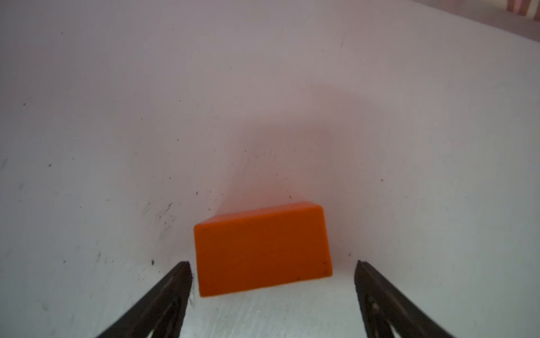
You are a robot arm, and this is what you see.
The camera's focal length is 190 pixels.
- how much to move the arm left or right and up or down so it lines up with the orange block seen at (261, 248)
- 0.4 cm to the left, 1.8 cm up
